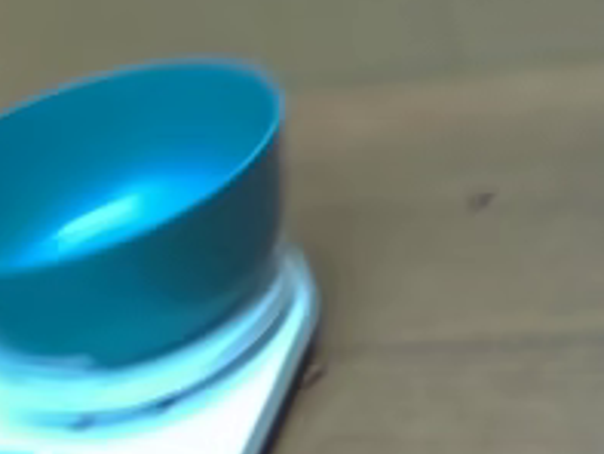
**Question:** Can you see whether pixel (320,145) or pixel (464,191) is farther from the camera? Use a full sentence.
**Answer:** In this photo, of pixel (320,145) and pixel (464,191), the more distant one is pixel (320,145).

**Question:** Can you see whether pixel (259,219) or pixel (50,200) is farther from the camera? Use a full sentence.
**Answer:** In this photo, of pixel (259,219) and pixel (50,200), the more distant one is pixel (50,200).

**Question:** Can you see whether pixel (105,246) or pixel (344,256) is farther from the camera? Use a full sentence.
**Answer:** In this photo, of pixel (105,246) and pixel (344,256), the more distant one is pixel (344,256).

**Question:** Are the camera and pixel (550,289) less than 200 mm apart?
**Answer:** nope

**Question:** How far apart are pixel (550,289) and pixel (344,256) in real space, point to point? Roughly is fine. Use a full sentence.
**Answer:** In the real scene, pixel (550,289) and pixel (344,256) are separated by 100 mm, point to point.

**Question:** Determine the distance from pixel (259,219) to pixel (105,246). Roughly is fine. Use a full sentence.
**Answer:** Measured in 3D, the distance from pixel (259,219) to pixel (105,246) is 68 mm.

**Question:** Say how far pixel (464,191) is from pixel (320,145). Roughly is fine. Use a full sentence.
**Answer:** The direct distance between pixel (464,191) and pixel (320,145) works out to 112 mm.

